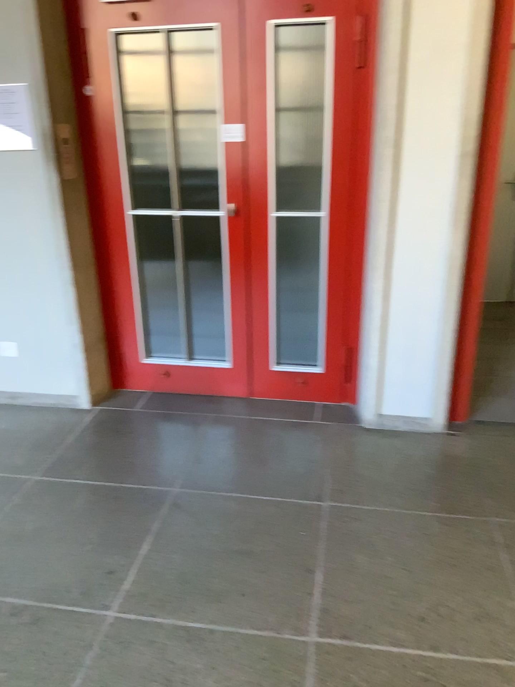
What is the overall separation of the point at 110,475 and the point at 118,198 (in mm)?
1449

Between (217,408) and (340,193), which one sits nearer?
(340,193)

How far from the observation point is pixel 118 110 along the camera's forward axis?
9.57 feet

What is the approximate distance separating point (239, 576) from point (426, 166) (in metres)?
1.90

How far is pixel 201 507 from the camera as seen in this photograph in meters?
2.41

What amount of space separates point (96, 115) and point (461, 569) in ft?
8.76

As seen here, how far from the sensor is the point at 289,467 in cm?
268

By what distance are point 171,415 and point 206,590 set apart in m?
1.29

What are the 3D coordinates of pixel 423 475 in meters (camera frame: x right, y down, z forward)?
(0.76, 0.63, 2.60)

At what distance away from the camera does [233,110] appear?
281 cm

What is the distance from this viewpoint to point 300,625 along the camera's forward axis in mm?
1839

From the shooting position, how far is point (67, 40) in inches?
111

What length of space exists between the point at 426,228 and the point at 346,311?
0.62 meters

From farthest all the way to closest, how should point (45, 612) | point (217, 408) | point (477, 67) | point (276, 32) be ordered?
point (217, 408)
point (276, 32)
point (477, 67)
point (45, 612)

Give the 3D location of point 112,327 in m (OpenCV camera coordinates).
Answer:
(-0.84, -0.05, 3.35)

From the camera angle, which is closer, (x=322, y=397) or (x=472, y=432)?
(x=472, y=432)

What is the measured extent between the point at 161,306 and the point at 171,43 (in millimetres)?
1344

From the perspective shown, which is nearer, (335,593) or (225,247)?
(335,593)

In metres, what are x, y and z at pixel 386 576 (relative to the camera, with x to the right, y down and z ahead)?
(0.46, 0.85, 2.03)

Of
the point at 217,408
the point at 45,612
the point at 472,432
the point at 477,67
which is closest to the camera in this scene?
the point at 45,612

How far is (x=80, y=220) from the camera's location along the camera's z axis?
3.13m

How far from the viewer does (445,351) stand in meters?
2.88

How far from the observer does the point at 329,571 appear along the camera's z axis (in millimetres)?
2057
